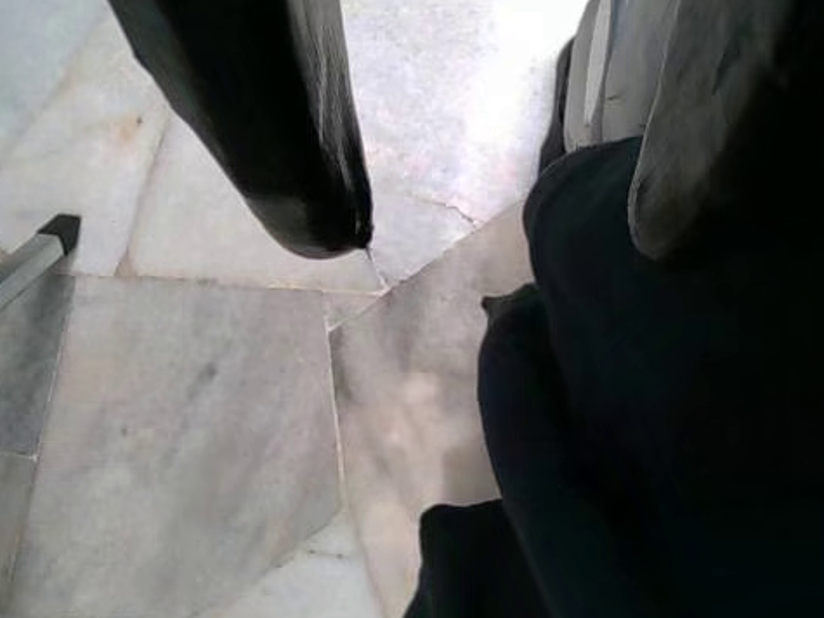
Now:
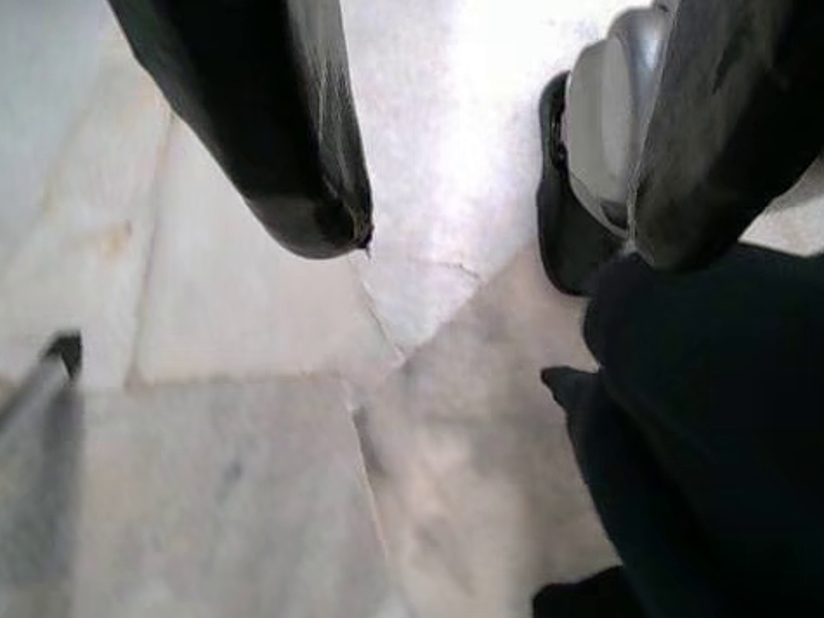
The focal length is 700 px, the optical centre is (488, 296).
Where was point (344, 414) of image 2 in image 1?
[321, 333]
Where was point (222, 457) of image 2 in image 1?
[199, 357]
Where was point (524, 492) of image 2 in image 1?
[484, 435]
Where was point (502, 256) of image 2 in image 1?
[498, 204]
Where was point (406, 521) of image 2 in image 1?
[366, 446]
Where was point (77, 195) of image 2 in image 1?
[95, 82]
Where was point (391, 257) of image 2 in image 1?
[390, 190]
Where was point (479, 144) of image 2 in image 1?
[493, 91]
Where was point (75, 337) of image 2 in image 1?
[75, 219]
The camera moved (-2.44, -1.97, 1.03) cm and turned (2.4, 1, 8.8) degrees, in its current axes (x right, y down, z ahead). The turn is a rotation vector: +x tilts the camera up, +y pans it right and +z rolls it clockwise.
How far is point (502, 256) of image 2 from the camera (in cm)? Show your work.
Same point in image 1: (498, 204)
Lens distortion: small
Corrected for the turn = (498, 204) rotated by (-2.4, -1, -8.8) degrees = (474, 234)
Parallax in x = 474 - 502 = -28 px
Pixels from centre = 474 - 488 = -14 px
Depth = (focal length · move right - pixels from centre · move ahead) / parallax = (700 · (-2.44) - (-14) · 1.03) / (-28) = (-1708 - (-14.42)) / (-28) = -1693.58 / (-28) = 60.5 cm
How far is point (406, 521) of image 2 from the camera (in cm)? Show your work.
Same point in image 1: (366, 446)
Lens distortion: small
Corrected for the turn = (366, 446) rotated by (-2.4, -1, -8.8) degrees = (379, 495)
Parallax in x = 379 - 406 = -27 px
Pixels from centre = 379 - 488 = -109 px
Depth = (focal length · move right - pixels from centre · move ahead) / parallax = (700 · (-2.44) - (-109) · 1.03) / (-27) = (-1708 - (-112.27)) / (-27) = -1595.73 / (-27) = 59.1 cm
